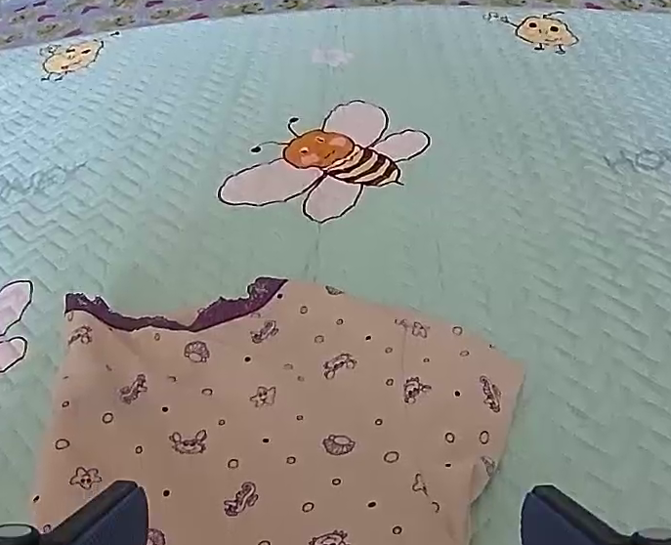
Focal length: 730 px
(1) Compared with the bed at (628, 232), is the surface at (242, 130) farther from the camera?
Solution: Yes.
(2) What's the range from the camera to the surface at (301, 456)? (Unit: centimetres) Number only.
Solution: 32.1
(3) Does the surface at (154, 381) fall at a range of less than 18cm from the camera?
Solution: No.
(4) How far is the surface at (282, 83) from me, looking through this camera? (Unit: centimetres) Number only.
Solution: 70.9
(5) How far is the surface at (86, 216) from me, looking through this camera? (Unit: centimetres) Number only.
Solution: 54.5
(6) The surface at (86, 443) — depth? (Unit: centimetres) Number only.
Solution: 32.5
(7) From the bed at (628, 232), how far is the surface at (323, 221)? (Unit: centimetres) Number only.
Solution: 21.5
